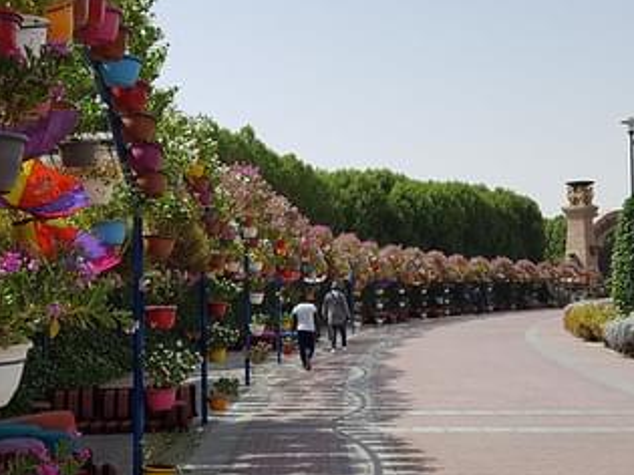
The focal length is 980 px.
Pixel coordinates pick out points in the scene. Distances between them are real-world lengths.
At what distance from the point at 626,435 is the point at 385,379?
7.40 metres

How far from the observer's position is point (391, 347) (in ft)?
92.3

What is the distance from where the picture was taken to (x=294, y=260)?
23.3m

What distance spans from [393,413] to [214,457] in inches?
164

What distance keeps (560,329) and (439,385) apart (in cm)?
1946

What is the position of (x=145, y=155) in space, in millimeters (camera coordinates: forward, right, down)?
(7778, -1367, -651)

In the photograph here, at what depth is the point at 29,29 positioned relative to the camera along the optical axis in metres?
4.09

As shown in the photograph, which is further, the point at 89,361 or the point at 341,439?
the point at 89,361

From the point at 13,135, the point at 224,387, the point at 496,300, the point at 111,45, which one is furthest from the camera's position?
the point at 496,300

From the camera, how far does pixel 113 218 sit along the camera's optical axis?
27.1ft

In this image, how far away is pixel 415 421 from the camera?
13407 millimetres

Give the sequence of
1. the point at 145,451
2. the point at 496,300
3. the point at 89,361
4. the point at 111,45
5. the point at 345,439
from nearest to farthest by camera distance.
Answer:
the point at 111,45 < the point at 145,451 < the point at 345,439 < the point at 89,361 < the point at 496,300

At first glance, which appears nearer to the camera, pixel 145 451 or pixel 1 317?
pixel 1 317

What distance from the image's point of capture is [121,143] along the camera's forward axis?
25.0 ft

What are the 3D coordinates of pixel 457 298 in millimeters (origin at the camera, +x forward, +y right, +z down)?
(51901, 7395, 3215)

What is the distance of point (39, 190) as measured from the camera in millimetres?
7010

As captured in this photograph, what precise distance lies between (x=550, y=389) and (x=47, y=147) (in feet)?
44.5

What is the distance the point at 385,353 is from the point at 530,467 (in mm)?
15811

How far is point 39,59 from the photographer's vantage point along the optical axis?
3.89m

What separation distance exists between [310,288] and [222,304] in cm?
1701

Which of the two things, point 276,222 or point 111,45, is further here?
point 276,222

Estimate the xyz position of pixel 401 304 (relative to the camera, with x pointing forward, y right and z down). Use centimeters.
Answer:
(4470, 382, 305)

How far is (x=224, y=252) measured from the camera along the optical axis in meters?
14.4
